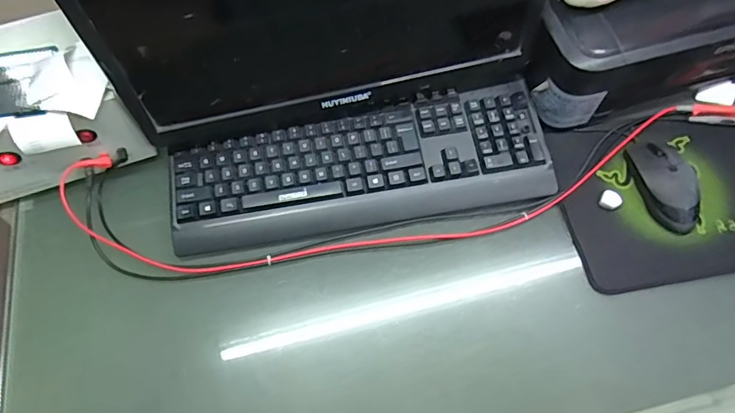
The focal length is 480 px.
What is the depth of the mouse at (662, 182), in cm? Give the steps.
Edges: (645, 140), (689, 233)
Actual size ≈ 11.7 cm
Size in the image = √((689 − 645)² + (233 − 140)²) = 103 px
Depth = focal length × actual size / size in the image = 480 × 11.7 / 103 = 54.5 cm
